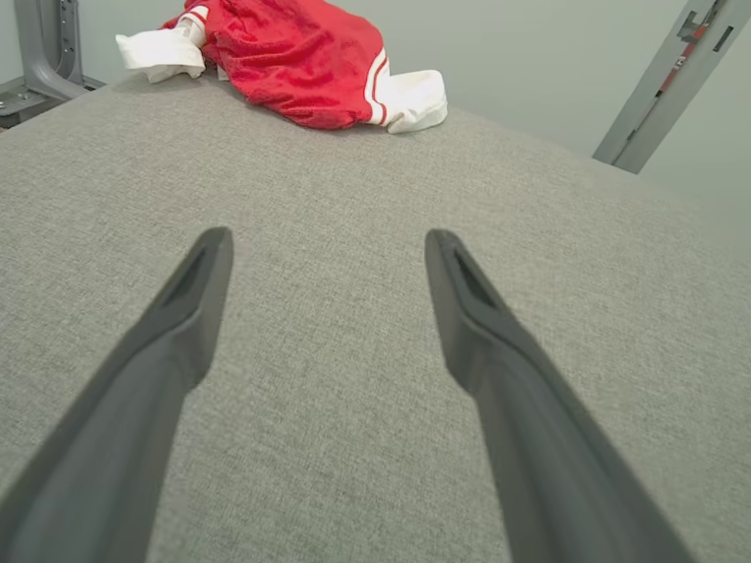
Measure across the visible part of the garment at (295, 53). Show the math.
True size ≈ 24.5 cm
Edges: (174, 18), (445, 97)
Size in pixels = √((445 - 174)² + (97 - 18)²) = 282 px
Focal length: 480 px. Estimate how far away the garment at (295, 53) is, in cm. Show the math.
Depth = focal length · true size / size in pixels = 480 · 24.5 / 282 = 41.7 cm
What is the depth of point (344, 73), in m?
0.410
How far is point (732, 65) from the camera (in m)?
0.635
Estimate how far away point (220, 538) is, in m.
0.163
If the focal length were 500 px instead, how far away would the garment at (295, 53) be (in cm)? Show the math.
Depth = focal length · true size / size in pixels = 500 · 24.5 / 282 = 43.4 cm
